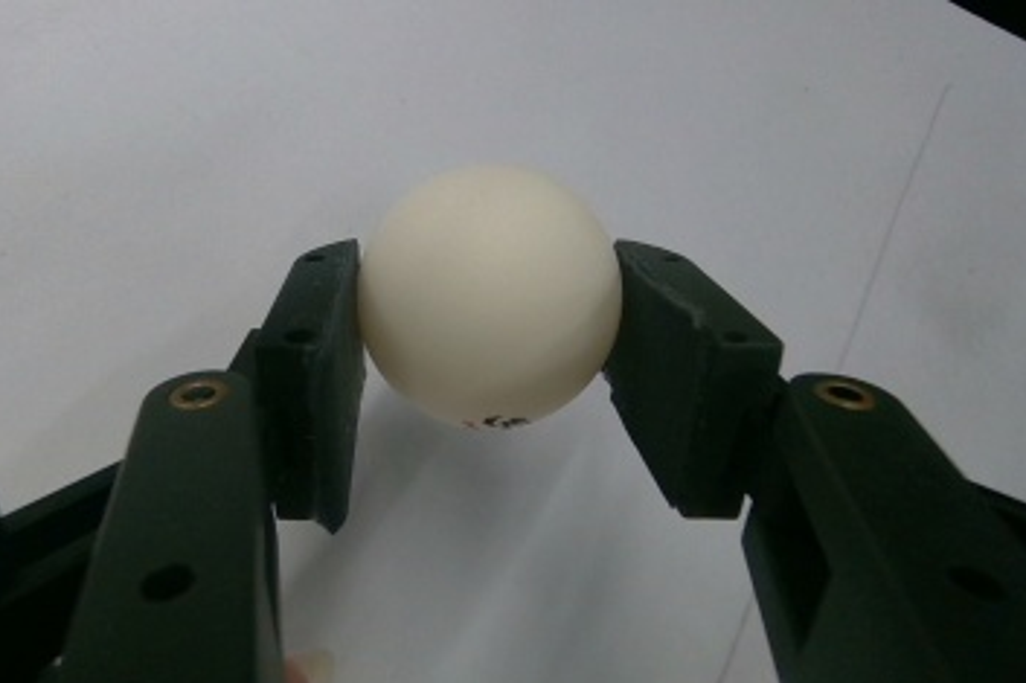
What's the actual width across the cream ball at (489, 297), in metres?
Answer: About 0.037 metres
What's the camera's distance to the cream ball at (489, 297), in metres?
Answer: About 0.078 metres
